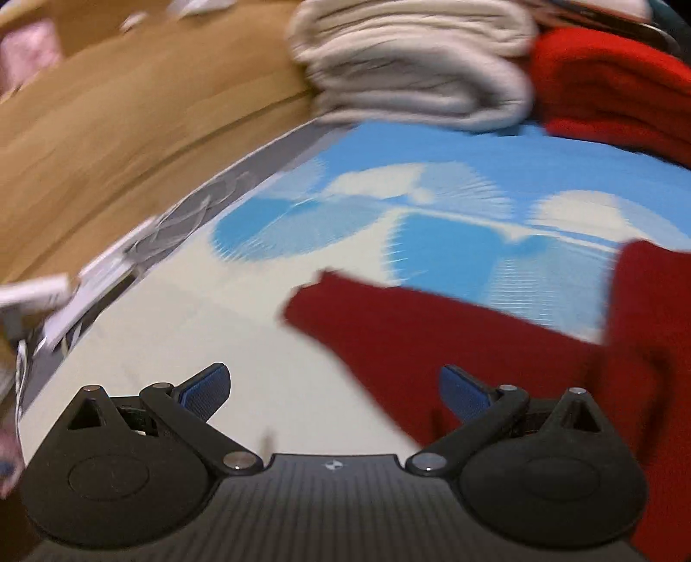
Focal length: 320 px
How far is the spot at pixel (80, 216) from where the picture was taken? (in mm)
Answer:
Somewhere near 428 millimeters.
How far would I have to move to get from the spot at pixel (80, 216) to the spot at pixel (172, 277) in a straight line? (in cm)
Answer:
approx 27.8 centimeters
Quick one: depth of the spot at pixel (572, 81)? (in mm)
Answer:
374 millimeters.
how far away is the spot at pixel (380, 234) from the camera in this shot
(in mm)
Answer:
336 millimeters or so.
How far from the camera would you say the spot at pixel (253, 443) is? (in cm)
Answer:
That's 19.1 centimeters.
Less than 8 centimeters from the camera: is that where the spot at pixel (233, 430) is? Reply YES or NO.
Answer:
NO.
